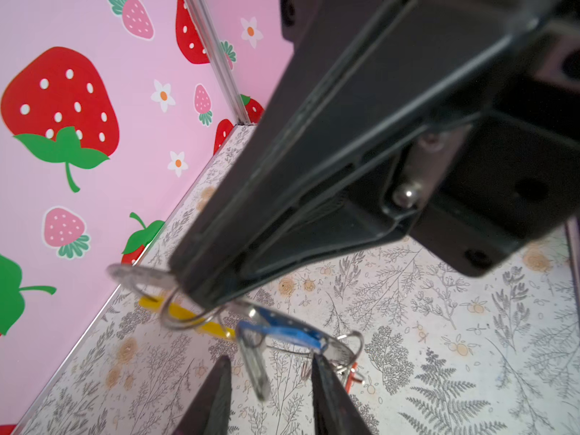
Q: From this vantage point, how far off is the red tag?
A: Roughly 29.7 centimeters.
